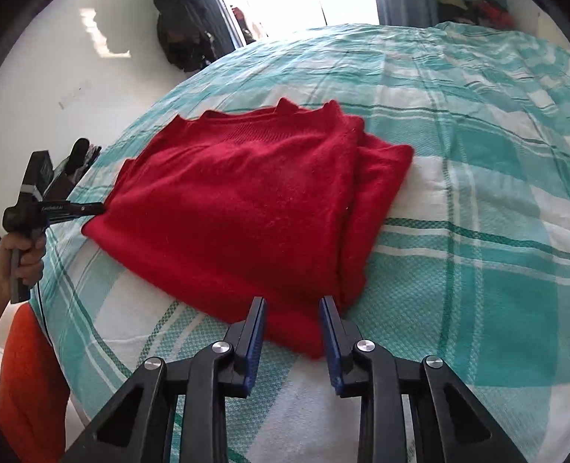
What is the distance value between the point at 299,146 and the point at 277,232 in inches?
3.87

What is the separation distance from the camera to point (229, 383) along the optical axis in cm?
6.1

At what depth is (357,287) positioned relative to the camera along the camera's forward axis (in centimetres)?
11.6

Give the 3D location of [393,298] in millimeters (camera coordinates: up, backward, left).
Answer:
(-35, -107, -57)

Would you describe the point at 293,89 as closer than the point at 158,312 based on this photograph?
No

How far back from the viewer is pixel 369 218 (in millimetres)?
133

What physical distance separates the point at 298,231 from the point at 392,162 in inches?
3.81

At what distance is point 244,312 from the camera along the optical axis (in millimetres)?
121

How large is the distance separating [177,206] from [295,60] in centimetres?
47.6

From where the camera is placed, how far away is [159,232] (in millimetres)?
173

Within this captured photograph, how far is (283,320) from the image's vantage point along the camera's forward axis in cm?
11.5

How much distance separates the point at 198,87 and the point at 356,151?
0.606 m

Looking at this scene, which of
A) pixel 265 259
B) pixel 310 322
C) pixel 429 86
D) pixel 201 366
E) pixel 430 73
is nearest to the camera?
pixel 201 366

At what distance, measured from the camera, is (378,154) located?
0.548 ft

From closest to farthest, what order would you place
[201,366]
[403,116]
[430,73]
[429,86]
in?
[201,366] → [403,116] → [429,86] → [430,73]

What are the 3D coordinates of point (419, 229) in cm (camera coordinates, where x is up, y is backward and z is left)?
(0.2, -12.5, -8.3)

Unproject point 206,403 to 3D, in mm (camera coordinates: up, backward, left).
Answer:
(-47, -47, 22)

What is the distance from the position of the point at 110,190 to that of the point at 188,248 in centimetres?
31.0

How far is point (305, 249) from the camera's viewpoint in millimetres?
126

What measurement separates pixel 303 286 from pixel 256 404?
69 mm

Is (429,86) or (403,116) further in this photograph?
(429,86)

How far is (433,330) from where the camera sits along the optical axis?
89 millimetres

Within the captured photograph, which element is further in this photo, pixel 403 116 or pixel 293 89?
pixel 293 89
